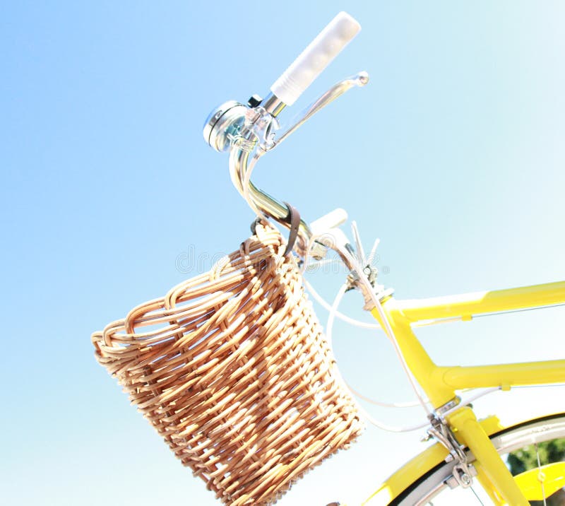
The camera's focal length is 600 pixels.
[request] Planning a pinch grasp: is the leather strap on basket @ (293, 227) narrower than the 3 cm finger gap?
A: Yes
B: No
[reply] A
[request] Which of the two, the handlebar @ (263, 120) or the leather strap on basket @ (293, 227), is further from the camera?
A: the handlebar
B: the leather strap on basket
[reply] B
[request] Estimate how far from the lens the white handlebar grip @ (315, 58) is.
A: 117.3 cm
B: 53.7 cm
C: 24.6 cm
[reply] B
